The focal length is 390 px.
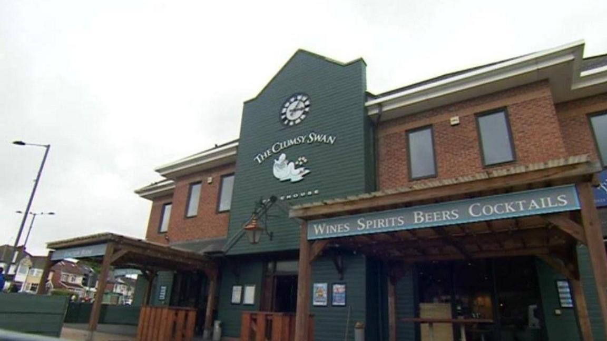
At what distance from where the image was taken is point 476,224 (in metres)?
7.23

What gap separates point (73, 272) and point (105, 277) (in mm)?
76242

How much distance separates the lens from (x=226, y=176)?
1616cm

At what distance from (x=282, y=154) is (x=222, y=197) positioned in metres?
3.91

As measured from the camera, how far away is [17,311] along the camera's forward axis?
8.38 metres

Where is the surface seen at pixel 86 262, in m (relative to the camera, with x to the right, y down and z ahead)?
(-8.39, 3.57, 15.23)

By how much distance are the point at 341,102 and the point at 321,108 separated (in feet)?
2.50

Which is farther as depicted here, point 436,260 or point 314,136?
point 314,136

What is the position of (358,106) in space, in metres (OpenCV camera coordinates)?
(1.71, -2.00, 12.26)

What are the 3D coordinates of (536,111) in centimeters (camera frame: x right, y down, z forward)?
(596, -151, 1009)

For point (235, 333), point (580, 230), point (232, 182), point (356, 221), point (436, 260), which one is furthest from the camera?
point (232, 182)

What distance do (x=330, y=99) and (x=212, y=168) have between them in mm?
6440

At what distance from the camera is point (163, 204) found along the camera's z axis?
19500 mm

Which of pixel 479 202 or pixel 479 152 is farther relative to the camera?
pixel 479 152

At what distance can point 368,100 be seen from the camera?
40.7 feet

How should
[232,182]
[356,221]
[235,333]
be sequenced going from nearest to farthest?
[356,221]
[235,333]
[232,182]

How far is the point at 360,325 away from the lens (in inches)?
375

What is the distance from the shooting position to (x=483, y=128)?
10.8 meters

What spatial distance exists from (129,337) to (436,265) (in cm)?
933

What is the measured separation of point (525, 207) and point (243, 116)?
1147cm

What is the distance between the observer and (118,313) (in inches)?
700

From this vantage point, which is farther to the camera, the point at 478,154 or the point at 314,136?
the point at 314,136

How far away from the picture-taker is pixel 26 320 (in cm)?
851
